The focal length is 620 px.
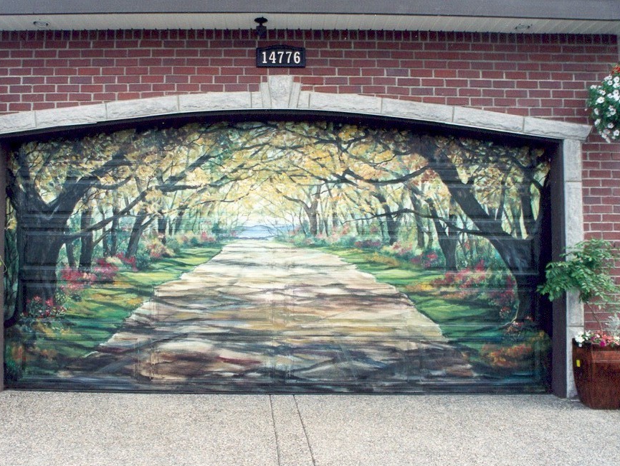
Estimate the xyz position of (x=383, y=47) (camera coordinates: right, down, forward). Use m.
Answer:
(0.69, -1.75, 5.90)

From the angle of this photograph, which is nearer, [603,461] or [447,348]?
[603,461]

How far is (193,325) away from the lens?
237 inches

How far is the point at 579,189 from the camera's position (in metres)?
5.90

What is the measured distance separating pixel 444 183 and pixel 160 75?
9.61 ft

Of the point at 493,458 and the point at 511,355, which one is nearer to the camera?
the point at 493,458

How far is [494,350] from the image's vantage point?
6155 millimetres

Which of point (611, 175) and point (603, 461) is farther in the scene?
point (611, 175)

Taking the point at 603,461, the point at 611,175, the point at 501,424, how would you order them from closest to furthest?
the point at 603,461 < the point at 501,424 < the point at 611,175

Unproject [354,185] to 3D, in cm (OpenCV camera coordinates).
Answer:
(44, -47, 613)

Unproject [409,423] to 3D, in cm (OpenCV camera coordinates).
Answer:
(79, 151, 500)

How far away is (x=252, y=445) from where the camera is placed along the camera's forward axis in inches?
175

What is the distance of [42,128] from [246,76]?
197cm

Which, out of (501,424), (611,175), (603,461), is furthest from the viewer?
(611,175)

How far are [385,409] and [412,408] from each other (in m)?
0.25

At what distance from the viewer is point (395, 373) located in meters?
6.08

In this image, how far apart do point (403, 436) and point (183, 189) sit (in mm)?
3062

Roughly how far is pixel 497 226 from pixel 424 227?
2.37 ft

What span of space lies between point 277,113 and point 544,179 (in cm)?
270

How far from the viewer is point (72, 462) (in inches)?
159

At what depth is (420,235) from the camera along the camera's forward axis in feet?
20.2

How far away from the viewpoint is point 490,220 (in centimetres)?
620

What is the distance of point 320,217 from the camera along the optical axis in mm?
6110
